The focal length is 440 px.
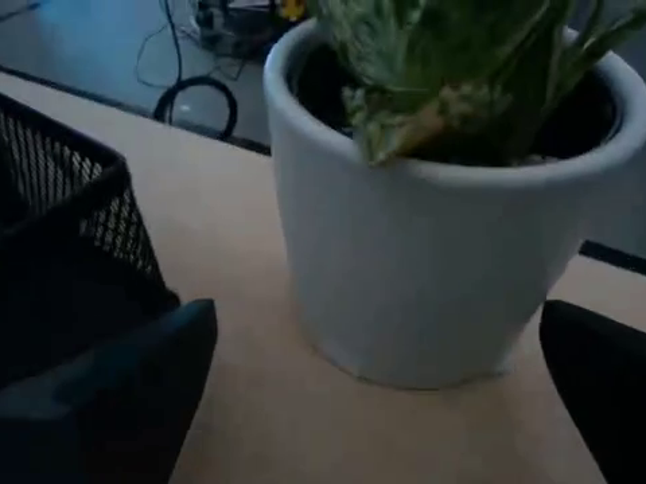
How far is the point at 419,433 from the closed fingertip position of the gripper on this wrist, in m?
0.032

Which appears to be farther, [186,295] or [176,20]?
[176,20]

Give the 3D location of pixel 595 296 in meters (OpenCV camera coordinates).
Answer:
(0.088, 0.018, 0.138)

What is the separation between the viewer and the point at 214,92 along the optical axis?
185.3 centimetres

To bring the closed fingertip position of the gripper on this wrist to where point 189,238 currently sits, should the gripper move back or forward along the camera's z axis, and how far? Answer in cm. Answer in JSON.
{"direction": "forward", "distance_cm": 4.7}

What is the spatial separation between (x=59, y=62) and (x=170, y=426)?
250.1 cm

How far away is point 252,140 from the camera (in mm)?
1675

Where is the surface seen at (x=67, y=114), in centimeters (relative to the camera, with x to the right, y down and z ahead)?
(-12.1, -6.0, 20.9)

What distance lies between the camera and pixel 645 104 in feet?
0.276

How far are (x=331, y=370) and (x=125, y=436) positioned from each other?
0.208 ft

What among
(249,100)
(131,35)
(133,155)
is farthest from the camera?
(131,35)

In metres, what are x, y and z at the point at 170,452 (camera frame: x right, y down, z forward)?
(-0.030, 0.041, 0.085)

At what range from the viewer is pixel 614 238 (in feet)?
4.436

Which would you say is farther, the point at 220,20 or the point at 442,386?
the point at 220,20

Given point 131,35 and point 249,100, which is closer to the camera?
point 249,100

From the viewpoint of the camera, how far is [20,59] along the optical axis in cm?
209.4

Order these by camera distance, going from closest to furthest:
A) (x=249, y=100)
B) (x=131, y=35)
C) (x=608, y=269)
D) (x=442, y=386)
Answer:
(x=442, y=386), (x=608, y=269), (x=249, y=100), (x=131, y=35)

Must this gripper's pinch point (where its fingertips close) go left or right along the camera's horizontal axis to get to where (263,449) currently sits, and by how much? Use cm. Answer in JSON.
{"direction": "left", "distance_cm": 2.8}

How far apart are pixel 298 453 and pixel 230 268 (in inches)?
2.55

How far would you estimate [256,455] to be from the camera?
0.107 metres

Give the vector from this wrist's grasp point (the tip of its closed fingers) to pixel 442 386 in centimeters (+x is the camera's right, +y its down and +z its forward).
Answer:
(2.0, 2.1, 1.0)

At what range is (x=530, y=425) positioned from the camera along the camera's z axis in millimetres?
110

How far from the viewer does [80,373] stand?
6.8cm

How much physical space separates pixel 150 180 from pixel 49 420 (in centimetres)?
13.6

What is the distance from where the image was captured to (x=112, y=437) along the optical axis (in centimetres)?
6.7

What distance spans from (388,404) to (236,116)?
1.558 m

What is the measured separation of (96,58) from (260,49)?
0.790 meters
